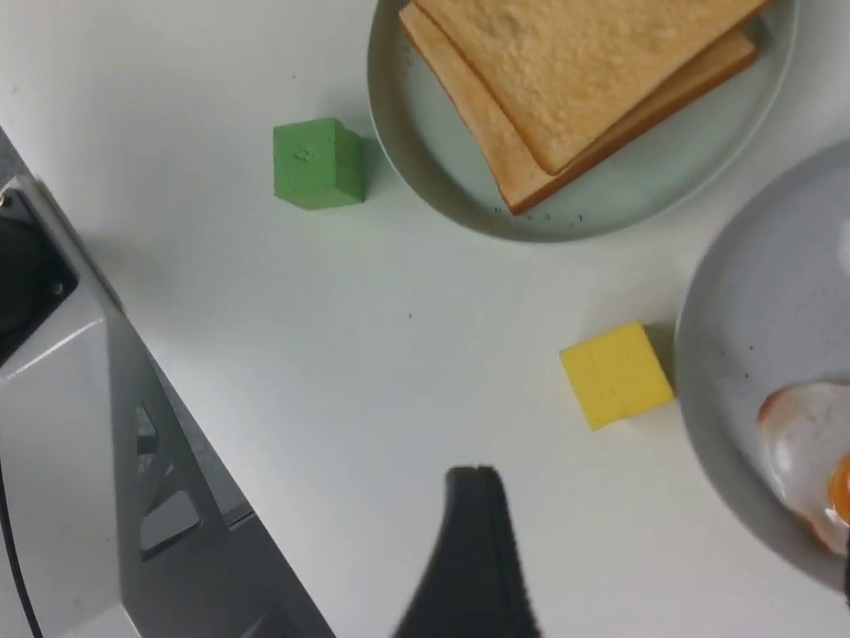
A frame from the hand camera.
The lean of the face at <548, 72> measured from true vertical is 85 degrees.
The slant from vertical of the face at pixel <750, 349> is 89 degrees.
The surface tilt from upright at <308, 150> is 88 degrees.
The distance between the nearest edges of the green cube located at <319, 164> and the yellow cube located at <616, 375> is 0.130 m.
